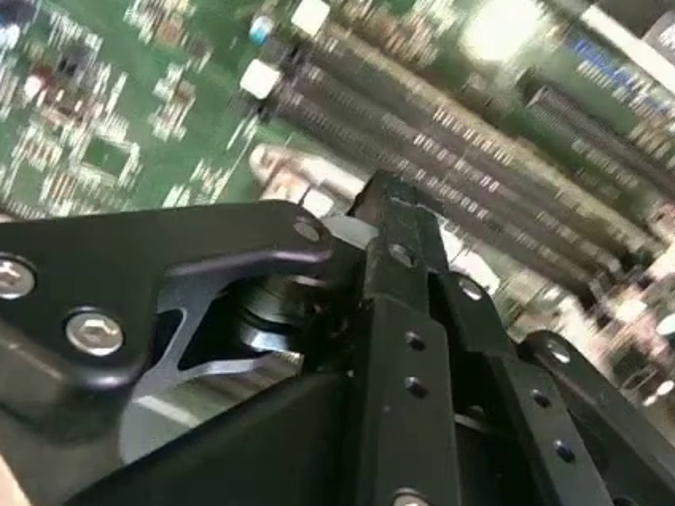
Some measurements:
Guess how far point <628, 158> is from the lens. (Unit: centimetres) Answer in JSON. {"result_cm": 19.7}
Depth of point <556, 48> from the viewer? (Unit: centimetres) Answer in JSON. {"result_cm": 18.9}
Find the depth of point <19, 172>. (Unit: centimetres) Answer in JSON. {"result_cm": 22.1}
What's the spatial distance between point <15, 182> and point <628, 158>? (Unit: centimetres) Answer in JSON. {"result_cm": 20.7}
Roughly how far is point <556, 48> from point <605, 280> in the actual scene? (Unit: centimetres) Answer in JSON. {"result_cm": 8.6}
